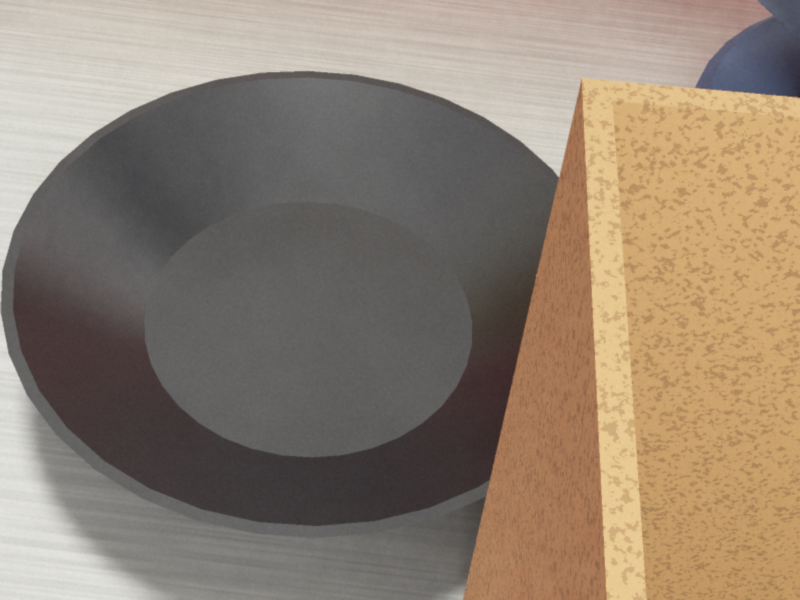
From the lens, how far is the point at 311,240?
1.299 ft

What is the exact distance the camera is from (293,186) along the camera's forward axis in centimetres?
40.6

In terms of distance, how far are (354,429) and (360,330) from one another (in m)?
0.032

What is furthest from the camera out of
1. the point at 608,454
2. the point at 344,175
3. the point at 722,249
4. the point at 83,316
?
the point at 344,175

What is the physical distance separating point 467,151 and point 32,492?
0.498ft

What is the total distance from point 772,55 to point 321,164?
0.135 meters

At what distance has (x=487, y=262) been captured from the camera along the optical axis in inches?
15.35

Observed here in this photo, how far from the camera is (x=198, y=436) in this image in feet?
1.143

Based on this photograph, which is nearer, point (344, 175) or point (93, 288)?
point (93, 288)

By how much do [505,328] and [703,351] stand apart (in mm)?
143

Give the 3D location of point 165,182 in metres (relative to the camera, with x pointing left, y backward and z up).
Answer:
(0.065, -0.395, 0.033)

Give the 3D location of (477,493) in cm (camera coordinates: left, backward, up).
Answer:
(-1.8, -32.4, -4.4)

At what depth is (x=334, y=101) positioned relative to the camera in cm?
41.0

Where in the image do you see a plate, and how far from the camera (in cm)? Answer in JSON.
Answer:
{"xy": [282, 300], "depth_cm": 38.1}

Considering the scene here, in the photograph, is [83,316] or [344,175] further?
[344,175]

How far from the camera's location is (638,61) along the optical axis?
1.516 ft

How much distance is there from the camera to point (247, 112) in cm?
40.6

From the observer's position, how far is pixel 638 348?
0.234 meters
